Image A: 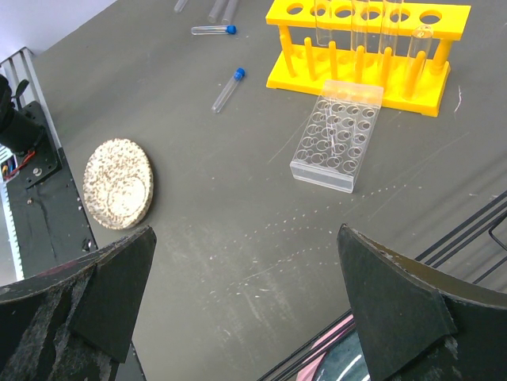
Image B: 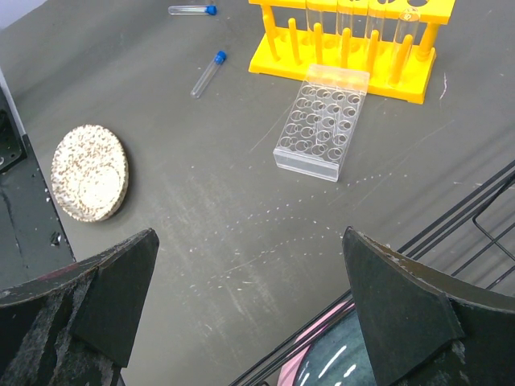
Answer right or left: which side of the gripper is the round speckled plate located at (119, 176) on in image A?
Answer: Left
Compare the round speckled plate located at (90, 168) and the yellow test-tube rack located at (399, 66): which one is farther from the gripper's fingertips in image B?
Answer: The round speckled plate
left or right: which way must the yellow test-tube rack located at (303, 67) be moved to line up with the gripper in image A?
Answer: Left
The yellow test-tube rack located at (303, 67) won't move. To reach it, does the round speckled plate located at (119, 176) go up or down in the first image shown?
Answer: Up
